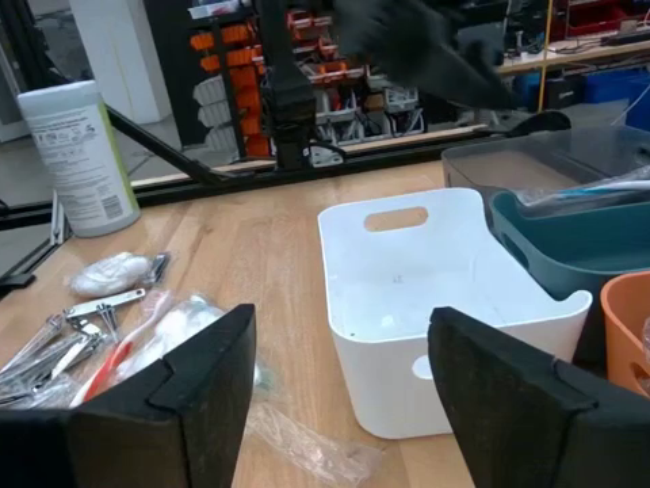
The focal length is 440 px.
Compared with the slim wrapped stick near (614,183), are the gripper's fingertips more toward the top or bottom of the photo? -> Bottom
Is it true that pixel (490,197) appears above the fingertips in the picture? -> Yes
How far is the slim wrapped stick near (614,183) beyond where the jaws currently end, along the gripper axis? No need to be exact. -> 28 centimeters
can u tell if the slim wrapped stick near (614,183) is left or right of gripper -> Right
